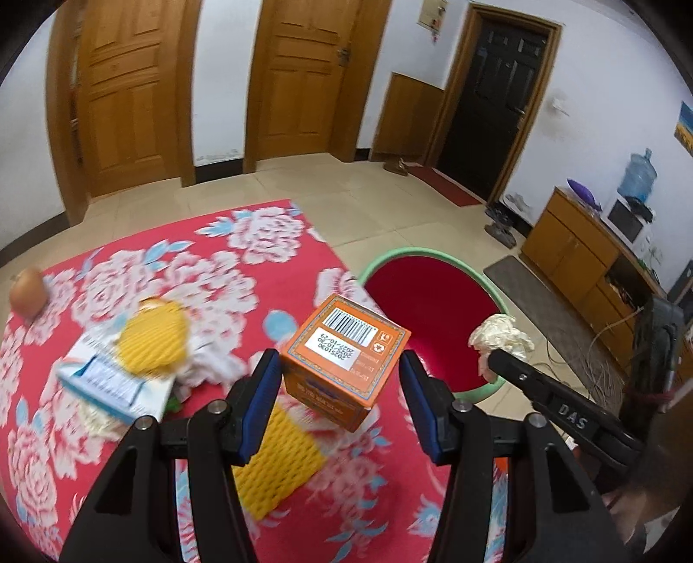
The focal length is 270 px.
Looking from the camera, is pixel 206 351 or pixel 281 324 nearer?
pixel 206 351

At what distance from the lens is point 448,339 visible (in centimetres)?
48.1

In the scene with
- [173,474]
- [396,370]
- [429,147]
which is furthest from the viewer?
[429,147]

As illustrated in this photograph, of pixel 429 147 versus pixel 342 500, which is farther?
pixel 429 147

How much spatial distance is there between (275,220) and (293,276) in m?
0.124

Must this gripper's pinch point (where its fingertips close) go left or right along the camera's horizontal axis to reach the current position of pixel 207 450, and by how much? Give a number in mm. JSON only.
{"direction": "left", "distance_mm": 36}

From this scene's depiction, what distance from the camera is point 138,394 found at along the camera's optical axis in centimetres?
13.0

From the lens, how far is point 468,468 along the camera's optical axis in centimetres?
5.0

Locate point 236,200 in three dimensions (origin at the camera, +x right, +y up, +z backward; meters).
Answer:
(-0.628, 0.509, -1.428)

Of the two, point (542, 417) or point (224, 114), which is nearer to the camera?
point (542, 417)

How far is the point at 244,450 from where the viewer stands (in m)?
0.064

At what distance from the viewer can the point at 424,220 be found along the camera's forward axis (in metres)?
1.645

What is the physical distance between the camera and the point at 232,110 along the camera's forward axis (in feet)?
4.273

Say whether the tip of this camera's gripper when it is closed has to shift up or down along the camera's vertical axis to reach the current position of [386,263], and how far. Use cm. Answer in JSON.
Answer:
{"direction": "up", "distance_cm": 6.8}

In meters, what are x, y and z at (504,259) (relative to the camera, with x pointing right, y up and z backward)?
(1.063, 0.178, -1.523)

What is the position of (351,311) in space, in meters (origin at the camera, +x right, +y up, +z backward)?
(0.004, -0.012, -0.124)

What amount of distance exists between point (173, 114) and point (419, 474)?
200.5 centimetres

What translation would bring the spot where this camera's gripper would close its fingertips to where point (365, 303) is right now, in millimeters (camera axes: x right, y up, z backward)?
(26, 15, -169)

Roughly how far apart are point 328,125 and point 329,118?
2.67 inches

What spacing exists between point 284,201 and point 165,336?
32.5 centimetres

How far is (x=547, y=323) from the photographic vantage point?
1.172 m

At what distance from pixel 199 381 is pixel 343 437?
0.413 feet

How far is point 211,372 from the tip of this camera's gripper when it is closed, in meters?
0.120

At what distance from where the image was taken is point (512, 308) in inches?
47.43

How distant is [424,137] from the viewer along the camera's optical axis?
91.98 inches

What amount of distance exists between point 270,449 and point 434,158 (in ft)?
9.769

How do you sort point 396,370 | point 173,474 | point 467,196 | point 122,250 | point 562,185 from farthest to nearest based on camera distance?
point 467,196, point 562,185, point 122,250, point 396,370, point 173,474
